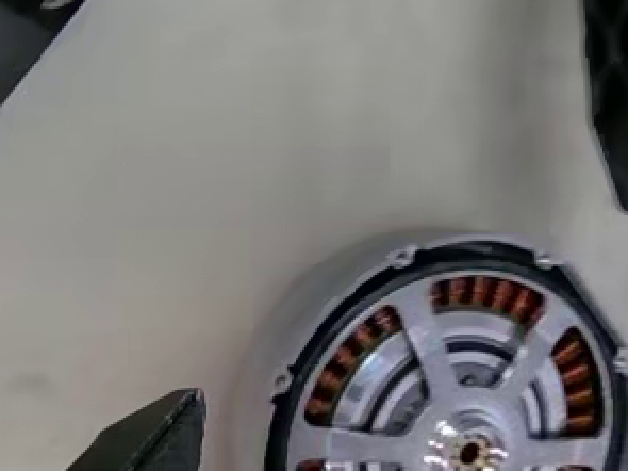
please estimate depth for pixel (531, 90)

roughly 20.9 cm

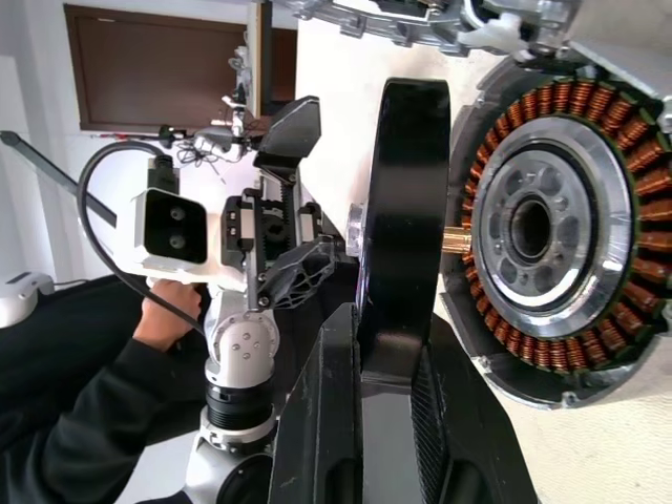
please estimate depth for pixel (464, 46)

roughly 12.9 cm

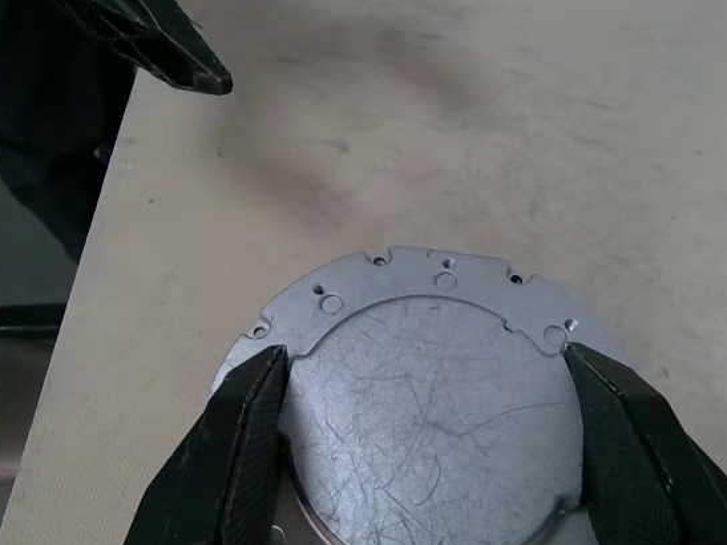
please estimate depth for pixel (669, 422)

roughly 7.7 cm

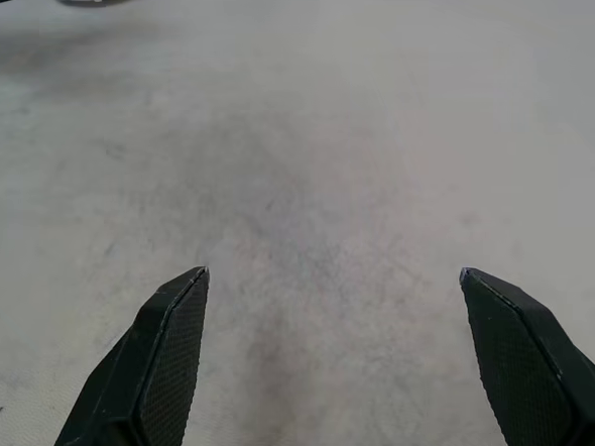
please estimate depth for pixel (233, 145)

roughly 22.0 cm

